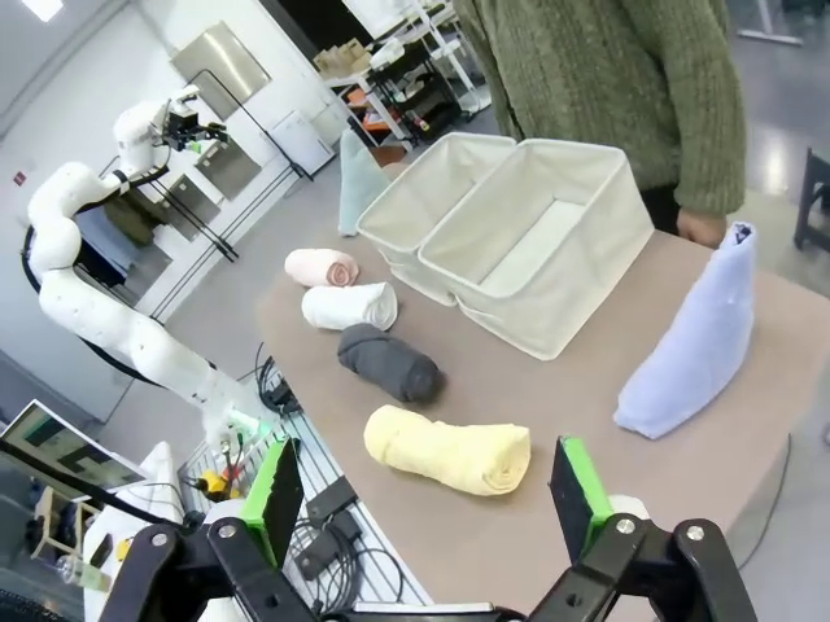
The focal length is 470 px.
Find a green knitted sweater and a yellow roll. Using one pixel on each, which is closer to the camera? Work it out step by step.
Green knitted sweater: at (636, 77), depth ≈ 55.7 cm
Yellow roll: at (483, 460), depth ≈ 49.8 cm
Depths: 49.8 < 55.7
Closer: yellow roll
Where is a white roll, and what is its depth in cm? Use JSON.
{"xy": [330, 307], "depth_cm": 87.6}
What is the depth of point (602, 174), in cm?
63.6
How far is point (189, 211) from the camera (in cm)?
397.5
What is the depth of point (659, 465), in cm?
45.7
